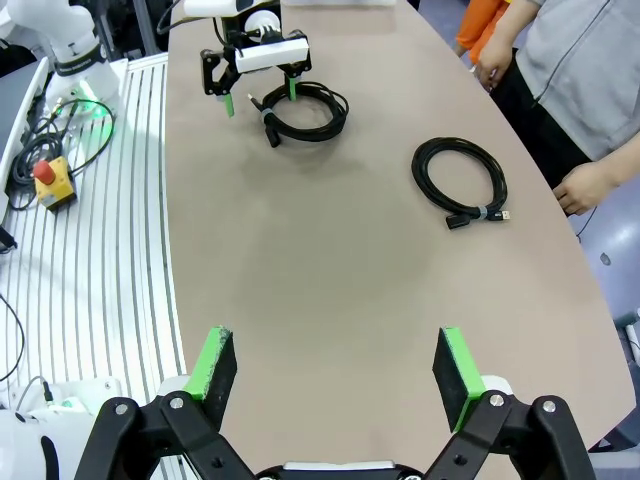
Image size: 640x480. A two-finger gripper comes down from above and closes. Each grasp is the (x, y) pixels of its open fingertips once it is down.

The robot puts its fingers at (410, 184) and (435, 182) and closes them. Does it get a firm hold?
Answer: Yes

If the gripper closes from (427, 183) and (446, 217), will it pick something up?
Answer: No

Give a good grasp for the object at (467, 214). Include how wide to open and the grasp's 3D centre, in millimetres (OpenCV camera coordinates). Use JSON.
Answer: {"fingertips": [[480, 202], [489, 226]], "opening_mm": 40, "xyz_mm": [236, -47, 482]}

